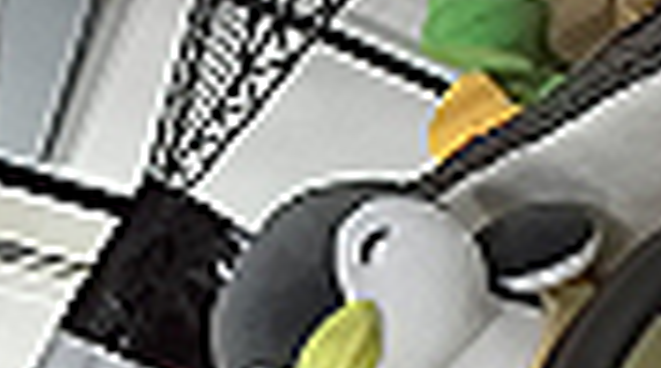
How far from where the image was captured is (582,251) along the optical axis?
0.26 meters

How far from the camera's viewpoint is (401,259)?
0.813ft

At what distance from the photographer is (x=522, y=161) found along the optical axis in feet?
0.95

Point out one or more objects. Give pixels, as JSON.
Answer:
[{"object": "plush penguin", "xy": [379, 326]}]

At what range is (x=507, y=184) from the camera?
0.996ft

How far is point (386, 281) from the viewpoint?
246 millimetres

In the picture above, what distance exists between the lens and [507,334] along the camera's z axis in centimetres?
25.0

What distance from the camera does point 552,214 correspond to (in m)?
0.28

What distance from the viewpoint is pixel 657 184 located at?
0.864ft
